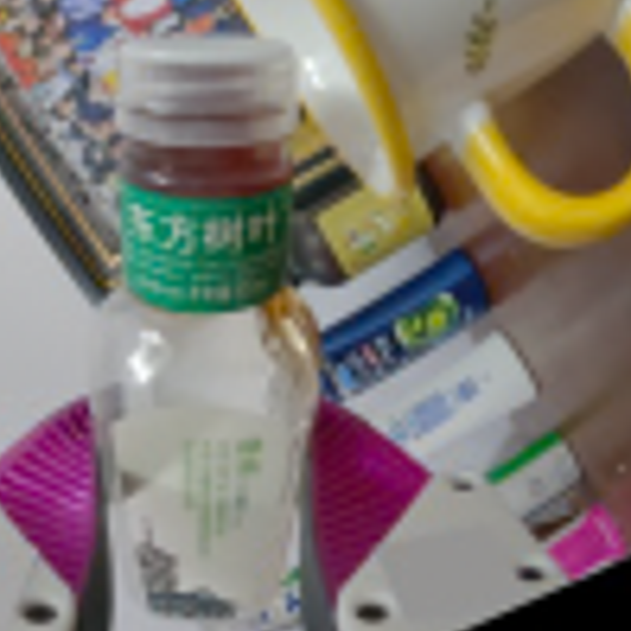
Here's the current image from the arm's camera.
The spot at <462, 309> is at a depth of 48.0 cm.
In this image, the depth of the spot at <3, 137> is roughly 45.9 cm.
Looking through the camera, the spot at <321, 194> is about 49.9 cm away.
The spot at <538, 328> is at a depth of 38.7 cm.
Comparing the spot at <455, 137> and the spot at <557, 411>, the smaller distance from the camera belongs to the spot at <455, 137>.
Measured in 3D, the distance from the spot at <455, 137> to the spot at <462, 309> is 39.8 cm.
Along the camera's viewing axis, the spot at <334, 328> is 49.1 cm out.
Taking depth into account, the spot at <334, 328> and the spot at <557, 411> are 21.5 cm apart.
